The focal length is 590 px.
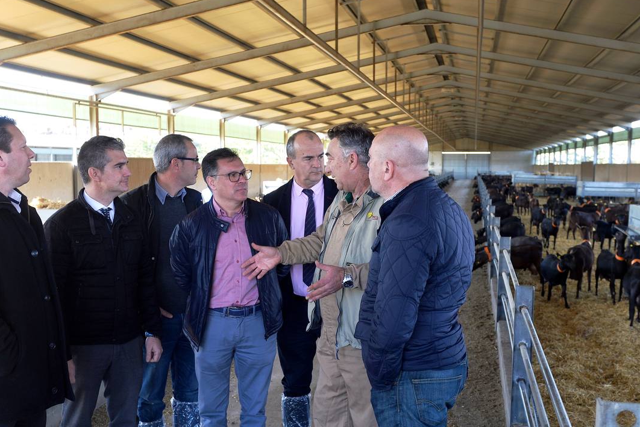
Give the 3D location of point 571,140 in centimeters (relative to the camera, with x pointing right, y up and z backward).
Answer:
(1783, 520, -4237)

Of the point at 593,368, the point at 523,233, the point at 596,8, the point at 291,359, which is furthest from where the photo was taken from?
the point at 523,233

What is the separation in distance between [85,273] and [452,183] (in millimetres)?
40704

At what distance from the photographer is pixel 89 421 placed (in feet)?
9.25

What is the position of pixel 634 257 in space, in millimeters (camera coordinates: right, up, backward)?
(4183, -588, -7938)

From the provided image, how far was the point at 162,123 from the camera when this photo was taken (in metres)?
18.1

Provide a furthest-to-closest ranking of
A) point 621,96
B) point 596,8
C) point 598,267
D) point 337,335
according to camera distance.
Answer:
point 621,96 > point 596,8 > point 598,267 > point 337,335

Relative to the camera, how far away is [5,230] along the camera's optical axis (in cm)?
231

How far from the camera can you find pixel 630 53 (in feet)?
46.5

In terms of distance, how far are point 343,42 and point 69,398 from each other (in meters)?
14.4

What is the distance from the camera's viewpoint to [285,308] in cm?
347

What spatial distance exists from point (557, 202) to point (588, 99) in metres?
5.35

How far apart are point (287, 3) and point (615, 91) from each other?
517 inches

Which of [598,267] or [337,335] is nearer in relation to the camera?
[337,335]

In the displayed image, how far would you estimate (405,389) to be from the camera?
7.37ft

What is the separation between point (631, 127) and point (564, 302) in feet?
72.8

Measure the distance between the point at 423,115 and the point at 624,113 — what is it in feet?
38.1

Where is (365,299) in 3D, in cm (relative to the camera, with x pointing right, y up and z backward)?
(18, -34, -233)

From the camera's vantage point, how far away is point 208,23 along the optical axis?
11.5 m

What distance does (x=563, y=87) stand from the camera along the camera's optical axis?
1873 cm

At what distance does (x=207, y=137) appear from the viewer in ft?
68.7

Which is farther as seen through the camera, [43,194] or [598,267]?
[43,194]

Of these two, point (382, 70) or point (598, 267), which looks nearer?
point (598, 267)
